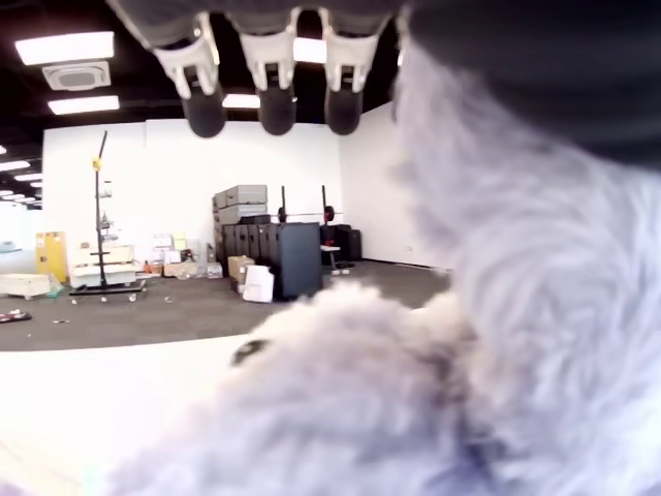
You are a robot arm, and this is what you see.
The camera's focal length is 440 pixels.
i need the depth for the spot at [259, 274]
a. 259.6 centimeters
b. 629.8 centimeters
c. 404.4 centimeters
c
